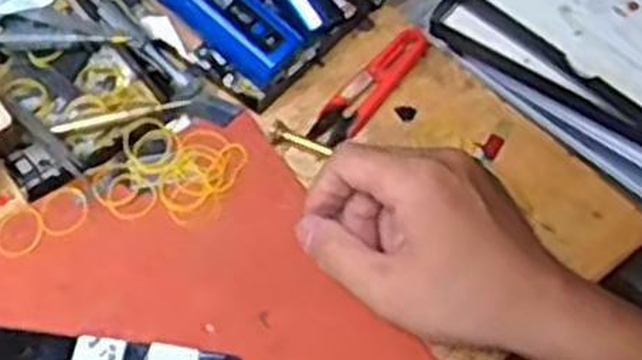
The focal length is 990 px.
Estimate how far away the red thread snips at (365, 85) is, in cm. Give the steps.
Edge pixels: (315, 142), (424, 34)
Real span ~ 8.9 cm
Apparent span = sqrt((424 - 315)**2 + (142 - 34)**2) = 153 px
Distance from the camera = focal length * real span / apparent span = 990 * 8.9 / 153 = 57.6 cm
